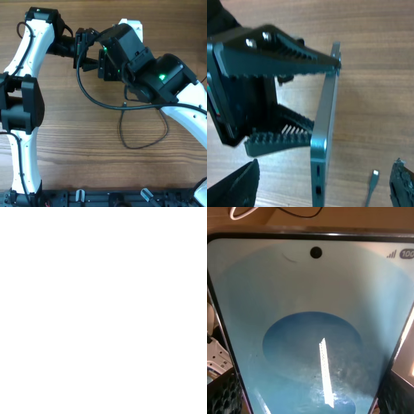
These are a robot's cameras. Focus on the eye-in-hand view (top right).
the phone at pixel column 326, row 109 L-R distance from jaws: Right 1 millimeter.
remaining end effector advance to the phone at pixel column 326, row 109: 20 millimeters.
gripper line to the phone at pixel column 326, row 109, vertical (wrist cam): Up 25 millimeters.
